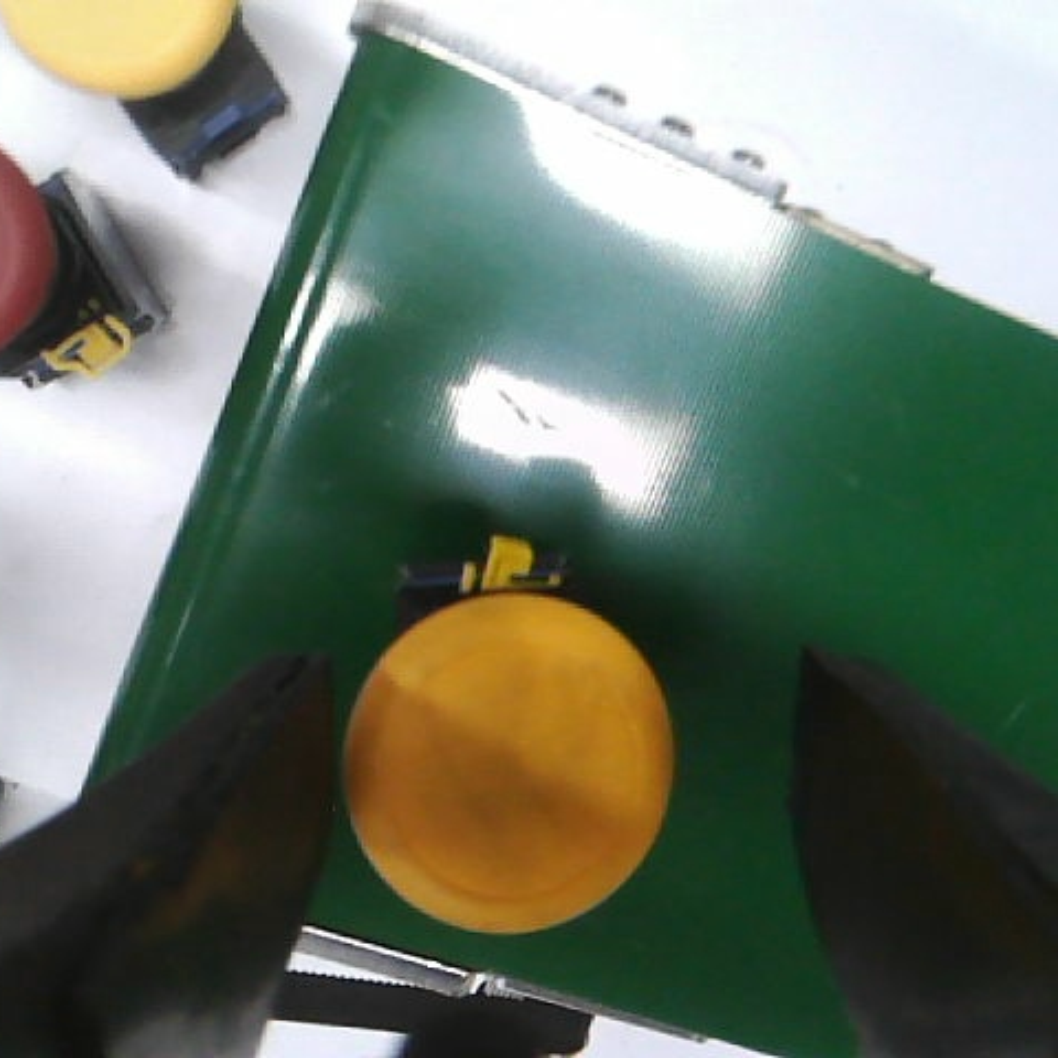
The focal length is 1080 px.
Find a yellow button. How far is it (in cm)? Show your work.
Location: (510, 743)
Edge pixels: (510, 594), (510, 931)
Size in pixels = 931 - 594 = 337 px
True size ≈ 4.3 cm
Depth = focal length * true size / size in pixels = 1080 * 4.3 / 337 = 13.8 cm
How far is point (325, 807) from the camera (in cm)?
11.7
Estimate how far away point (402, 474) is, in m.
0.19
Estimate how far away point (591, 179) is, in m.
0.19
